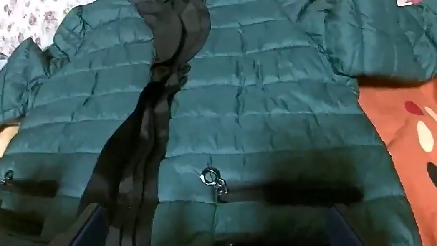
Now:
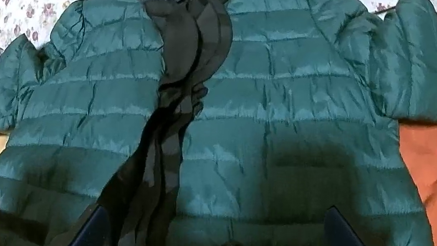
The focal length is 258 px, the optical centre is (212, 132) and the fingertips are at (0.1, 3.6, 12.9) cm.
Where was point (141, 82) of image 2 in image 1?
[136, 68]
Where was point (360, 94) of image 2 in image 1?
[319, 59]
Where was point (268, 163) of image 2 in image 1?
[241, 117]
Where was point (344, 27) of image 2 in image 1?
[305, 9]
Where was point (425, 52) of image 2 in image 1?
[376, 20]
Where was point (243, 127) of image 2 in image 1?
[220, 92]
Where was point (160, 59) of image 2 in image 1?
[152, 49]
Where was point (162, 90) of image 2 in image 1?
[154, 69]
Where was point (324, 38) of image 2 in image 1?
[287, 19]
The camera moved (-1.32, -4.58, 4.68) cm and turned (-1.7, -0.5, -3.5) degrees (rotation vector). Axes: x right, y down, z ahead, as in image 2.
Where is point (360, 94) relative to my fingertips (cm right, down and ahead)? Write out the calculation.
In image 1: (319, 59)
Lens distortion: large, but it mostly cancels out here
Corrected for the turn = (319, 59) rotated by (1.7, 0.5, 3.5) degrees = (327, 57)
Parallax in y = 57 - 94 = -37 px
Pixels from centre = 57 - 132 = -75 px
Depth = (focal length * move down - pixels from centre * move ahead) / parallax = (258 * (-4.58) - (-75) * 4.68) / (-37) = (-1181.64 - (-351)) / (-37) = -830.64 / (-37) = 22.4 cm
Right of the camera ≈ 14.7 cm
Down from the camera ≈ -3.7 cm
Offset = (right, down, depth) - fingertips = (14.7, -3.7, 22.4) - (0.1, 3.6, 12.9) = (14.6, -7.3, 9.5) cm
Would closing now pinch that exact spot? no
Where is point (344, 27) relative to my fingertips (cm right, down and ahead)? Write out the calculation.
In image 1: (305, 9)
Lens distortion: too large to triangulate
Estimated depth ≈ 24.7 cm
Right of the camera ≈ 15.0 cm
Down from the camera ≈ -11.8 cm
Offset = (right, down, depth) - fingertips = (15.0, -11.8, 24.7) - (0.1, 3.6, 12.9) = (14.9, -15.4, 11.8) cm
Would closing now pinch that exact spot? no
